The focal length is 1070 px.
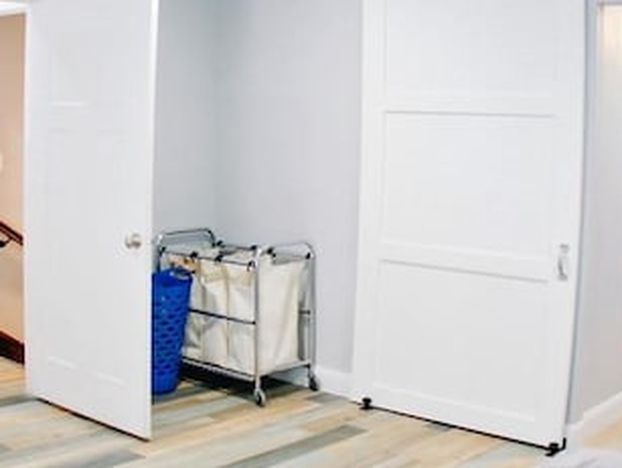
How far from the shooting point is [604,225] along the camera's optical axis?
5031 mm

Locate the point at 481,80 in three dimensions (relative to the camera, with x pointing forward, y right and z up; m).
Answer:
(4.87, 0.77, 0.70)

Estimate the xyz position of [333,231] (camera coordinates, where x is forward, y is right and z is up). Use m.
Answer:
(5.52, 0.11, 0.01)

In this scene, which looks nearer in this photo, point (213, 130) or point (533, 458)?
point (533, 458)

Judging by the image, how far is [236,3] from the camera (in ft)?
19.1

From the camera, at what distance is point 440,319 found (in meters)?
5.09

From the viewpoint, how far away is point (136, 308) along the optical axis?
4.68 metres

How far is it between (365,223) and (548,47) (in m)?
1.24

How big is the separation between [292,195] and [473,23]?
1.39m

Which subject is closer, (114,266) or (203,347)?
(114,266)

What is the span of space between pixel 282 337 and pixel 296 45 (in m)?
1.52

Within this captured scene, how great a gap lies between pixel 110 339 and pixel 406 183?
62.1 inches

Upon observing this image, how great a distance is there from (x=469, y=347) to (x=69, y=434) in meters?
1.87

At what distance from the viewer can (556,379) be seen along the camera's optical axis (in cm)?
477

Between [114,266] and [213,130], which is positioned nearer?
[114,266]

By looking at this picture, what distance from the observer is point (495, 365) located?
4939mm

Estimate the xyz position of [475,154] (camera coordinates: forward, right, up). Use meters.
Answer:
(4.91, 0.75, 0.36)

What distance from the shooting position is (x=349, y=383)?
5.49 metres

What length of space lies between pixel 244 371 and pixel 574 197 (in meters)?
1.87

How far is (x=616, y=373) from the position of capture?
17.6ft

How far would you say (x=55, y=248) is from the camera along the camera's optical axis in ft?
16.9
